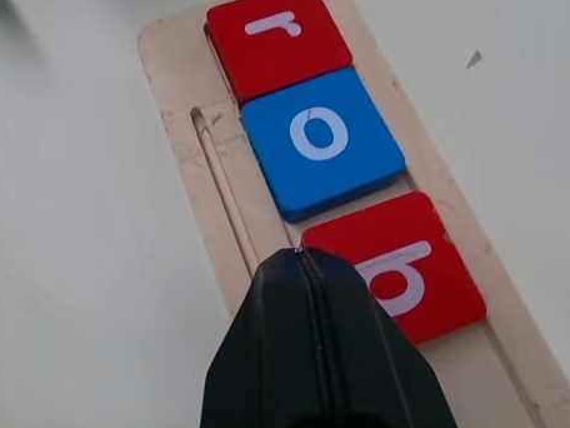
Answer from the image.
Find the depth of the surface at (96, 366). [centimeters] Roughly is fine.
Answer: 12 cm
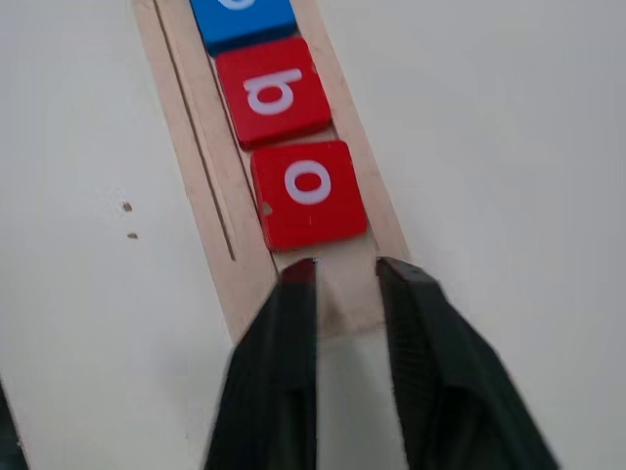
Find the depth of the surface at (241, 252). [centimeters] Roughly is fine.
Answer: 13 cm
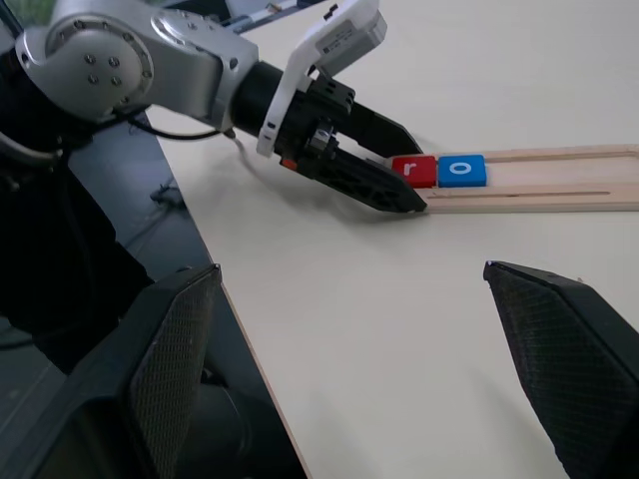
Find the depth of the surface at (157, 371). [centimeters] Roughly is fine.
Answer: 6 cm
